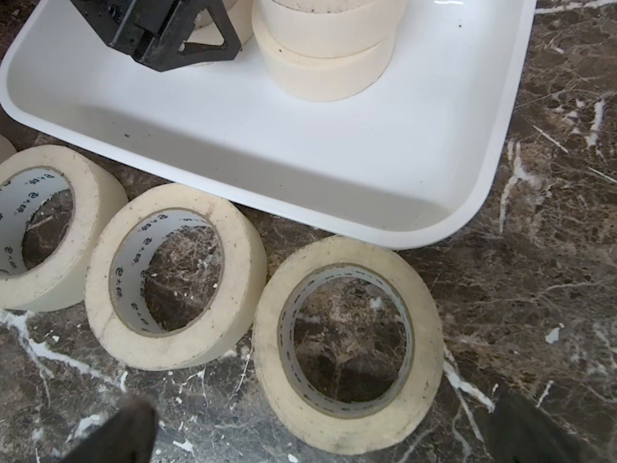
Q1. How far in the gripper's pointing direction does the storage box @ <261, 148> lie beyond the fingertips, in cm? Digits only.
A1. 21.9

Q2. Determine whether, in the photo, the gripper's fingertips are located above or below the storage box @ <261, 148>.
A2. below

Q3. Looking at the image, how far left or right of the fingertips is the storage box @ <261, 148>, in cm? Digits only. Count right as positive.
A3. -5.6

